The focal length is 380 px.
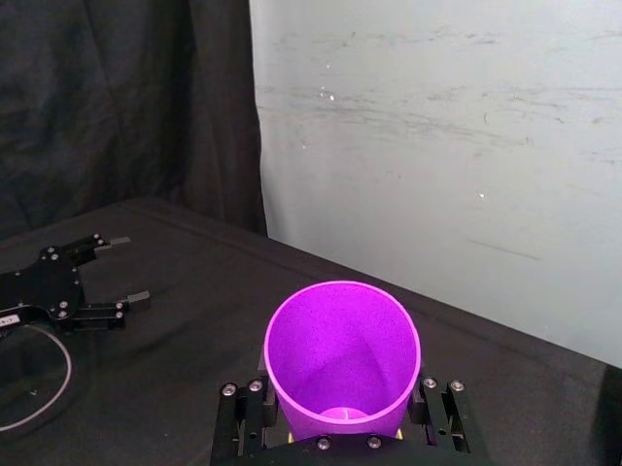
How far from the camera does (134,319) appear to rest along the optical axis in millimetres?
457

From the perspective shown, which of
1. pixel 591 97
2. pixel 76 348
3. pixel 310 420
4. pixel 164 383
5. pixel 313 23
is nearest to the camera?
pixel 310 420

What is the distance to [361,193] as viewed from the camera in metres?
0.809

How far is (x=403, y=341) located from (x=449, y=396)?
28 millimetres

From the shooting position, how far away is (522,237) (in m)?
0.625

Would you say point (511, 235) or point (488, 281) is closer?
point (511, 235)

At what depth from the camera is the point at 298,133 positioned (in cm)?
85.8

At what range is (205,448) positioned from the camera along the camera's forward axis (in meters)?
0.309

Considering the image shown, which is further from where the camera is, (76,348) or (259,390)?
(76,348)

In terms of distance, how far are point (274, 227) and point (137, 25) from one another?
55.1 cm

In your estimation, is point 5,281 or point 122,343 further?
point 122,343

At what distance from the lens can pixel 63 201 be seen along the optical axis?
710mm

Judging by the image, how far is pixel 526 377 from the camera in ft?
1.173

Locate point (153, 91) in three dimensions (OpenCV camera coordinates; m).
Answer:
(-0.315, -0.287, 0.739)

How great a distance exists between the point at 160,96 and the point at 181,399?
61.7 cm

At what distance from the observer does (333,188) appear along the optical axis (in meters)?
0.854

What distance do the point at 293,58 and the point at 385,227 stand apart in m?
0.398

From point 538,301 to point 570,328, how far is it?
63 mm

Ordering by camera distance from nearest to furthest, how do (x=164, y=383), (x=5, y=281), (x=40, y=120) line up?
1. (x=5, y=281)
2. (x=164, y=383)
3. (x=40, y=120)

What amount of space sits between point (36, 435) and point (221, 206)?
24.95 inches

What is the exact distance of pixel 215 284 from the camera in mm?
516

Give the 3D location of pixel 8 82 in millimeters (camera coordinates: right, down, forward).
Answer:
(-476, -244, 589)

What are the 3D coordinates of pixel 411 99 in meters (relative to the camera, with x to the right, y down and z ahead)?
(0.167, -0.242, 0.659)
